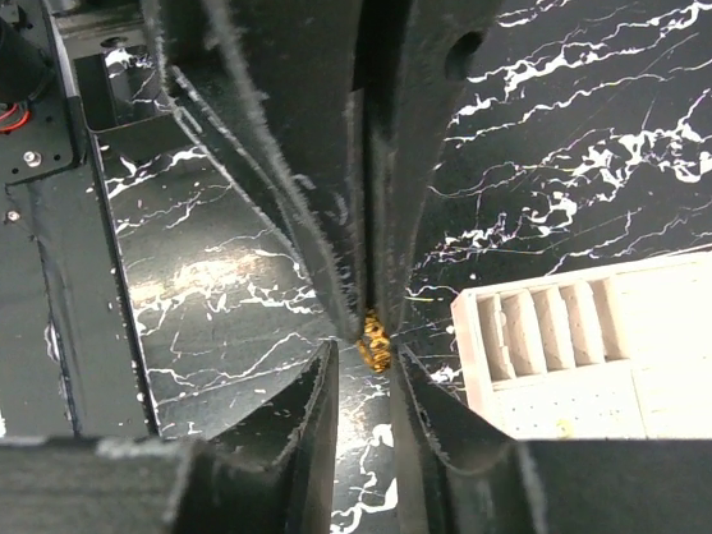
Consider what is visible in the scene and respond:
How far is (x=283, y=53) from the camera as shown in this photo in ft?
0.22

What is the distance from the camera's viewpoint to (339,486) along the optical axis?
0.40 metres

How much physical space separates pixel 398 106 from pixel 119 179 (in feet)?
1.44

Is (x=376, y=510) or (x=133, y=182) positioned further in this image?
(x=133, y=182)

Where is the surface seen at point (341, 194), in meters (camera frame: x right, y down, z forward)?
(-0.003, -0.013, 0.092)

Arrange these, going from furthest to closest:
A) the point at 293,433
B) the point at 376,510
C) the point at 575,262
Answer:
1. the point at 575,262
2. the point at 376,510
3. the point at 293,433

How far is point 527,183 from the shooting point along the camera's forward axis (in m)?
0.44

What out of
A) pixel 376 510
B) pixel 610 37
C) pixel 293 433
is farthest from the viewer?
pixel 610 37

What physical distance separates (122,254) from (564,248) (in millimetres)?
386

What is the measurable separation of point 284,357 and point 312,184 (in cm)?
34.8

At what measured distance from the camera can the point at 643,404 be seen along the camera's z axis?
32.2 cm

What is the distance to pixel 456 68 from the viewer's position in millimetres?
89

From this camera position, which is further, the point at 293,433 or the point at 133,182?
the point at 133,182

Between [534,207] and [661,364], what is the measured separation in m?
0.16

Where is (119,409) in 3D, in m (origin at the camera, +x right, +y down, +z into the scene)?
(-0.198, 0.119, 0.417)

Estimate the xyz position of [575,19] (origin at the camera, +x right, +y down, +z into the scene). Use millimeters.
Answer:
(205, -230, 466)

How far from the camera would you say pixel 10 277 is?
44.7 cm

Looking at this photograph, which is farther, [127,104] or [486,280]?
[127,104]

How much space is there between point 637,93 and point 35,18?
0.57 metres

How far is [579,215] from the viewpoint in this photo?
0.43 m

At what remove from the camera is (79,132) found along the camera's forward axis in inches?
18.58

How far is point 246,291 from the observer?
0.43 m

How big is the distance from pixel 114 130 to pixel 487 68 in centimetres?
33.1
